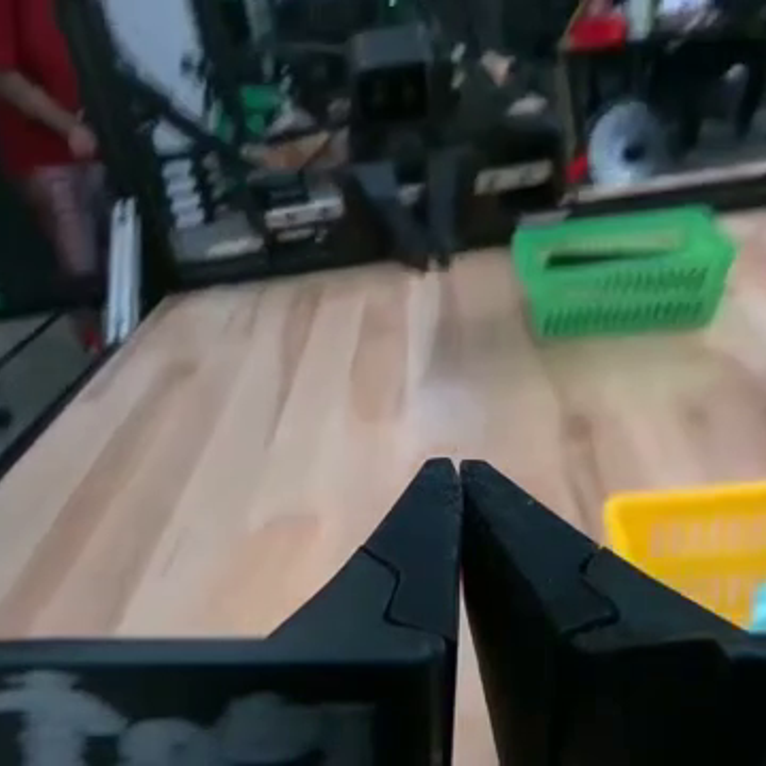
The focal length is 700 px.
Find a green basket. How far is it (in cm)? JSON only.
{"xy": [601, 294], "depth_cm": 48.8}
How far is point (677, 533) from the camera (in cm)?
25.9
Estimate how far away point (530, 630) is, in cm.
7.0
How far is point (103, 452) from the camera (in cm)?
47.1
